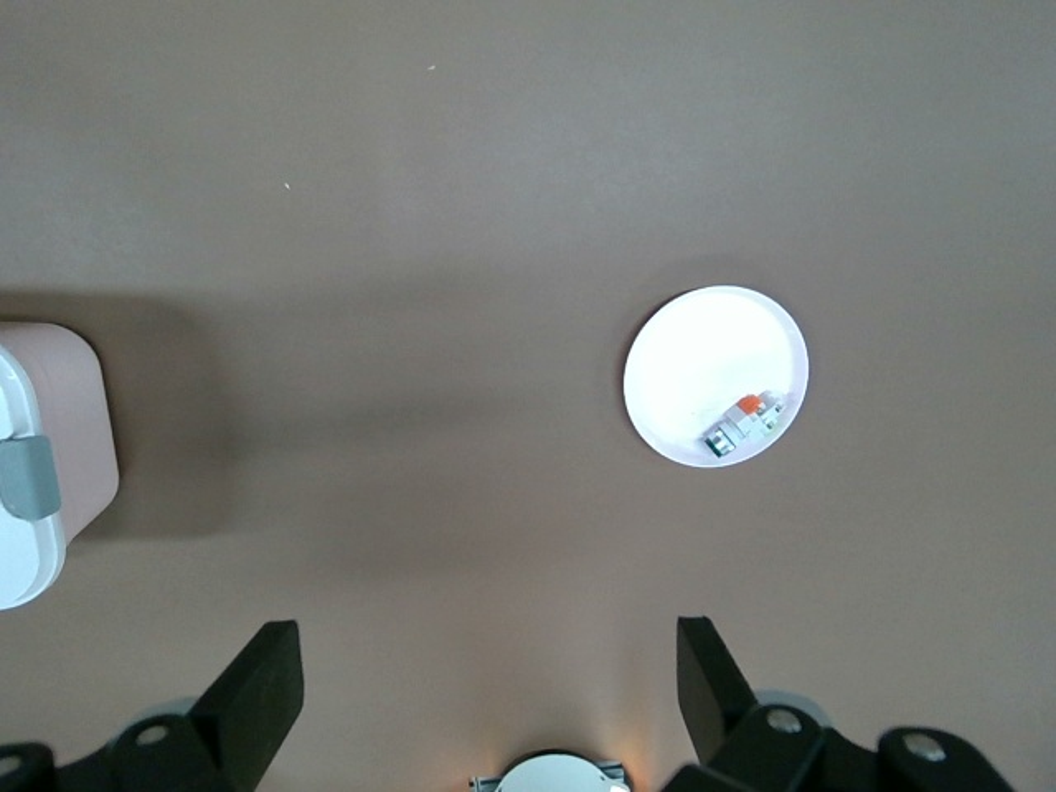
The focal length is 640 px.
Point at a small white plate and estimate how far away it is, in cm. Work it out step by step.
Position in the image: (720, 345)
Edge pixels: (624, 376), (807, 376)
Apparent span = 807 - 624 = 183 px
Actual span ≈ 18.7 cm
Distance = focal length * actual span / apparent span = 640 * 18.7 / 183 = 65.4 cm
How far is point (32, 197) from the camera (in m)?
0.57
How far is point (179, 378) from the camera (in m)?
0.62
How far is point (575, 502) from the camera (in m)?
0.68
